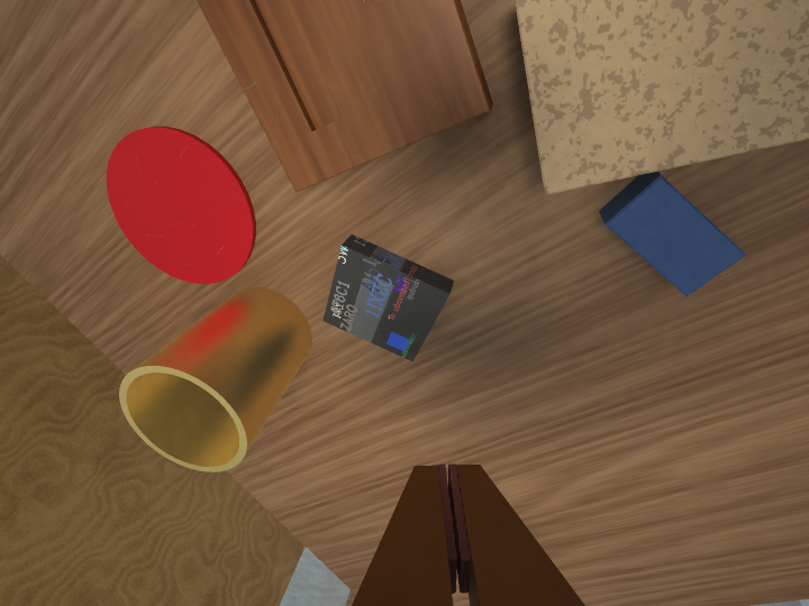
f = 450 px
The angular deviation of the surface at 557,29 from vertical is 90°.
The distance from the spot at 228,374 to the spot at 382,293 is 4 inches.
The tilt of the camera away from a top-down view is 32°.
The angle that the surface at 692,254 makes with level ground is 0°.
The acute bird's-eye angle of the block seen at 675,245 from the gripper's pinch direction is 38°.
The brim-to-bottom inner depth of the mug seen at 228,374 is 3 inches.
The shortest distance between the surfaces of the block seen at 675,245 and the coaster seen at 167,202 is 8 inches.
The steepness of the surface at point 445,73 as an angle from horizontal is 0°.
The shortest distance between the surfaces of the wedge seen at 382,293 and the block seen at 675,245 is 3 inches.
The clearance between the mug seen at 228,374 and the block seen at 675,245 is 7 inches.
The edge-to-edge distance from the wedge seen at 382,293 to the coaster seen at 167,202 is 2 inches.
